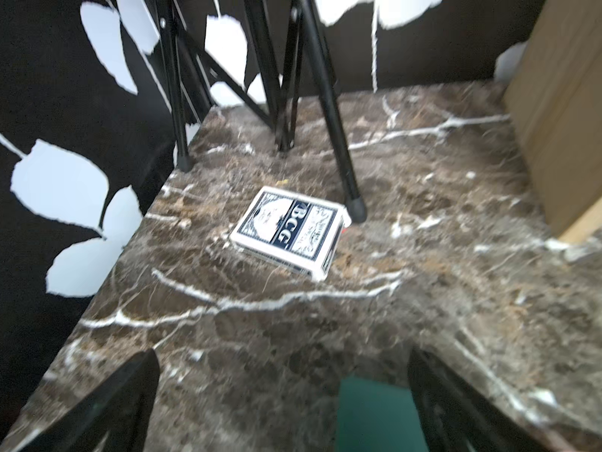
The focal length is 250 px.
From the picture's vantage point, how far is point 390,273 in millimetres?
209

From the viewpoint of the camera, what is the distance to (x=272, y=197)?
0.818ft

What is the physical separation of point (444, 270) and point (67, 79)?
386 millimetres

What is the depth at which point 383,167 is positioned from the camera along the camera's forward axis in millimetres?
280

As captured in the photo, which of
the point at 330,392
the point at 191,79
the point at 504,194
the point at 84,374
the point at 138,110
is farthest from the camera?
the point at 191,79

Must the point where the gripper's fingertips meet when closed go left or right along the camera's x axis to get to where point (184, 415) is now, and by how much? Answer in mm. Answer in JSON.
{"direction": "left", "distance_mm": 73}

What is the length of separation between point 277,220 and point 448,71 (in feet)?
1.09

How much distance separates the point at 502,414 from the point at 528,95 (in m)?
0.30

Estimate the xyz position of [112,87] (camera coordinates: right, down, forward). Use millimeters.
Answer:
(-222, -153, 280)

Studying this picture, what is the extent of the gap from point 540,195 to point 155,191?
434 millimetres

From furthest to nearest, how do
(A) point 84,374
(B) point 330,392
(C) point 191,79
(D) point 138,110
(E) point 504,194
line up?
1. (C) point 191,79
2. (D) point 138,110
3. (E) point 504,194
4. (A) point 84,374
5. (B) point 330,392

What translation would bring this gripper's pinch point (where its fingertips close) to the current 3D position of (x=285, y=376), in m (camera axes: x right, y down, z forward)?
(-0.005, 0.048, 0.080)

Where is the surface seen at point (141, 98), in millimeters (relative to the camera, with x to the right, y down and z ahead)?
(-213, -158, 320)

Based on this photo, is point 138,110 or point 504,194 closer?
point 504,194

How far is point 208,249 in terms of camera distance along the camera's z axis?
0.25m

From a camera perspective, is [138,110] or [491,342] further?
[138,110]

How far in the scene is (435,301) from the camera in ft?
0.63

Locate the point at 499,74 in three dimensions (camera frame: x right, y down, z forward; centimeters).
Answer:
(26.9, -19.3, 35.7)

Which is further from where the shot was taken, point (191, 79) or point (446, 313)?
point (191, 79)

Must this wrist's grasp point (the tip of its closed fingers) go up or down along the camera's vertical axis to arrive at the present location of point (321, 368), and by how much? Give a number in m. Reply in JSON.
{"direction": "down", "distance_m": 0.042}

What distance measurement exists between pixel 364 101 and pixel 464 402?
0.36 metres

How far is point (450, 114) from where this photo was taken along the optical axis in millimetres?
318

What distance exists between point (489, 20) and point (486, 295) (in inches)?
13.07

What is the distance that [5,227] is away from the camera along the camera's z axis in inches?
7.73

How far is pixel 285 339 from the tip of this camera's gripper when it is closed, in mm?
98

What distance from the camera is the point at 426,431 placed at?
91 millimetres

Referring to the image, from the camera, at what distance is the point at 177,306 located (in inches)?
8.51
